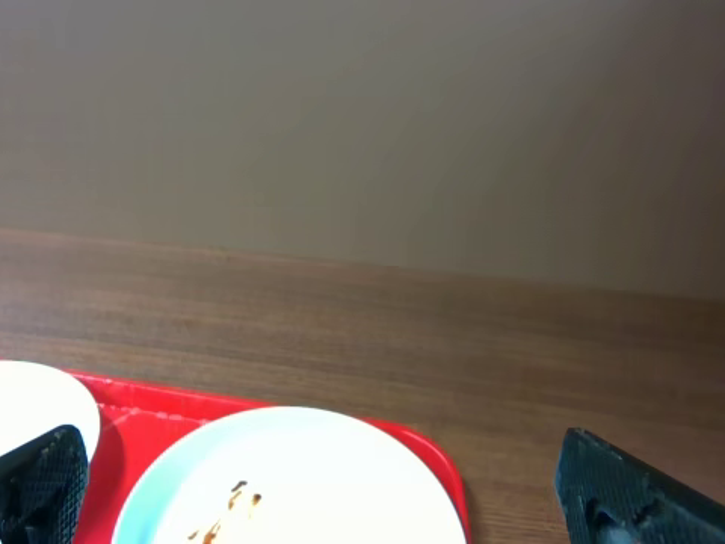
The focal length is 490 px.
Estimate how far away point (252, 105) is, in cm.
55.8
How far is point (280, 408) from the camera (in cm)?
32.5
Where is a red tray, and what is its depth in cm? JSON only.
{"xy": [153, 414], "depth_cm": 35.7}
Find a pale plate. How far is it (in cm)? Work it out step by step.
Position in the image: (351, 491)
Edges: (144, 475), (432, 475)
Apparent size = 432 - 144 = 288 px
Actual size ≈ 17.0 cm
Depth = focal length * actual size / apparent size = 490 * 17.0 / 288 = 28.9 cm
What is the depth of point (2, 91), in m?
0.57
